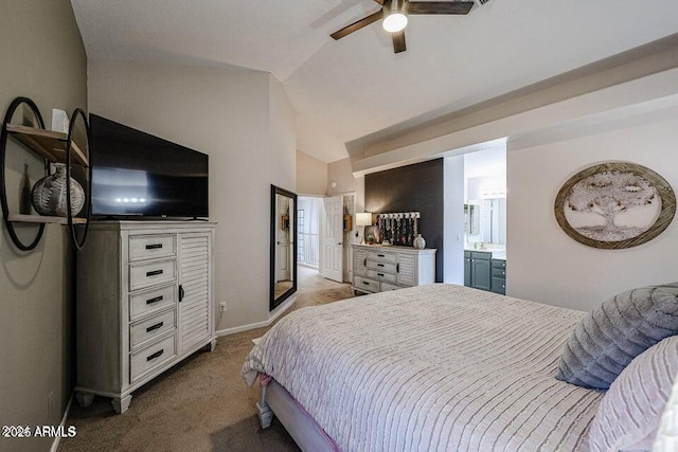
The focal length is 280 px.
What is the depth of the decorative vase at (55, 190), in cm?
131.9
